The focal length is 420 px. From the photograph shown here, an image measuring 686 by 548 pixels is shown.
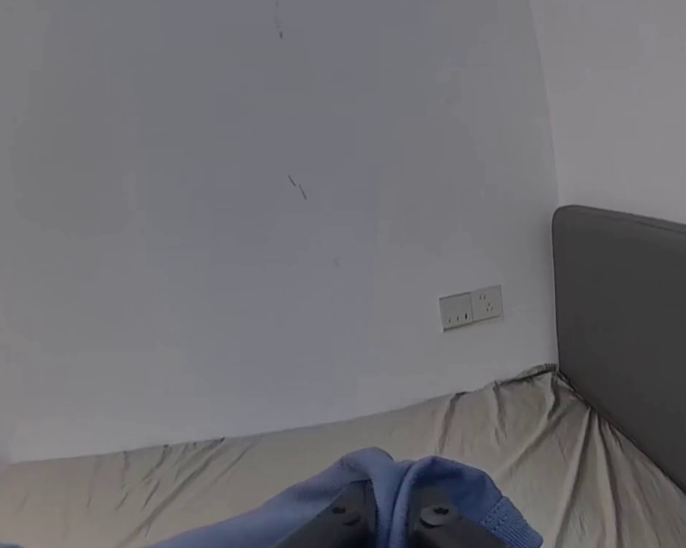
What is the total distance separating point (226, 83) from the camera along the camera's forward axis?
95.9 cm

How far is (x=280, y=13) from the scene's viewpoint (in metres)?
0.923

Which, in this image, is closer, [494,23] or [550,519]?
[550,519]

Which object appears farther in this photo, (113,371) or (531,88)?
(113,371)

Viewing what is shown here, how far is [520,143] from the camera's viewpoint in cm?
100.0

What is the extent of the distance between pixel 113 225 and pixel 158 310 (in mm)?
261

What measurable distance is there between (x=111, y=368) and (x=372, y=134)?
0.979 m

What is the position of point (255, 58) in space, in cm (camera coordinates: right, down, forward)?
(-23.0, -53.7, 94.7)

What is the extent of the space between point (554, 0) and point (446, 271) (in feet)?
2.530

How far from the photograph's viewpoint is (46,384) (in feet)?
3.638

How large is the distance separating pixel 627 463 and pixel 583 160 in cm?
71.5

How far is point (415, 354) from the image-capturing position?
1.115 meters

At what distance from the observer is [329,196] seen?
1025 mm

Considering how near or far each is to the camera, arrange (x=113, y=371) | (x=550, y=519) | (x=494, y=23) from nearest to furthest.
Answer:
(x=550, y=519), (x=494, y=23), (x=113, y=371)

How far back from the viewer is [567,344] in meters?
1.006

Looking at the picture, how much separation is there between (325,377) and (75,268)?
77.9 cm

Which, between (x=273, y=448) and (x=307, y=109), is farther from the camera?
(x=273, y=448)

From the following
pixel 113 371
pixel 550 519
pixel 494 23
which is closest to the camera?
pixel 550 519

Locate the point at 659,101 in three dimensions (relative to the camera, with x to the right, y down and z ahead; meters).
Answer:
(0.556, -0.331, 0.564)

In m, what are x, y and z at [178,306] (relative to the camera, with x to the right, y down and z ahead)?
(-0.446, 0.080, 1.072)

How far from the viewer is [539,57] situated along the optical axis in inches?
37.26

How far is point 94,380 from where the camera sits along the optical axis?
110.9 centimetres

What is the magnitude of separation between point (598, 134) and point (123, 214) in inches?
46.54
